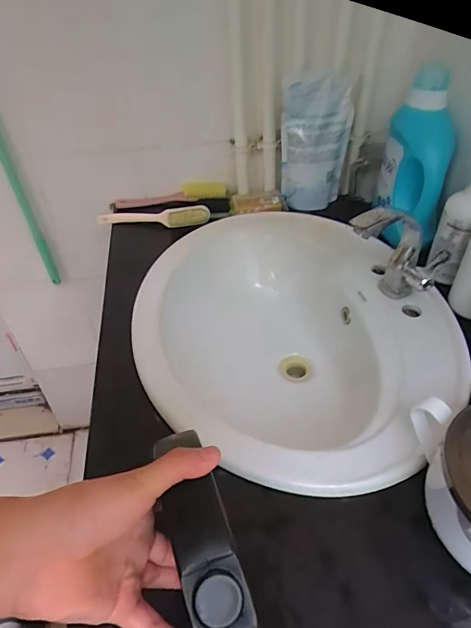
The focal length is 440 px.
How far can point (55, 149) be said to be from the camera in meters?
0.91

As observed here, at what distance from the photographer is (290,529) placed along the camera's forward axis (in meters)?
0.44

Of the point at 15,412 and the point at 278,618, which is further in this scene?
the point at 15,412

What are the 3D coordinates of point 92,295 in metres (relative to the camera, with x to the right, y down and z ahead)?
(-0.340, -0.045, 1.045)

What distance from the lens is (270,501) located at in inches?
17.93

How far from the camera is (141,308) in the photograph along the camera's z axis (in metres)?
0.66

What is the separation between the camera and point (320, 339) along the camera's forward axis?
2.434 ft

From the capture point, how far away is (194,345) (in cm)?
72.2

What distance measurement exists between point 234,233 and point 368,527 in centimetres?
51.8

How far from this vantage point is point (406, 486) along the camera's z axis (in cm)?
46.2

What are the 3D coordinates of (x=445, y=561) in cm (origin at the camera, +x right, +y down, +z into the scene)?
(19.7, 23.3, 41.2)

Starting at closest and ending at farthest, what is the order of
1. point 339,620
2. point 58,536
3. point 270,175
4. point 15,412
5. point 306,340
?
1. point 58,536
2. point 339,620
3. point 306,340
4. point 270,175
5. point 15,412

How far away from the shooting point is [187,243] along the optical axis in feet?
2.56

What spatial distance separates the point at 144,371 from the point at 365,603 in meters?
0.40

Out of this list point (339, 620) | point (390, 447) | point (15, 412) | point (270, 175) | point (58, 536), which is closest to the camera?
point (58, 536)

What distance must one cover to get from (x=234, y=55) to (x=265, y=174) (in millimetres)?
217

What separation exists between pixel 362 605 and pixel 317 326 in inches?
16.72

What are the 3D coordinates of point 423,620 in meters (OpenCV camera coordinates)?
(0.160, 0.261, 0.374)

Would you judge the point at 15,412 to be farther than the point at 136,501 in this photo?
Yes

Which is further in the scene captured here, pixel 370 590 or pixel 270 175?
pixel 270 175

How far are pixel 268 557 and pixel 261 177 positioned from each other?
67.4 cm

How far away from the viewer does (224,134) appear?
2.754 feet

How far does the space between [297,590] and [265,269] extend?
45.9 centimetres
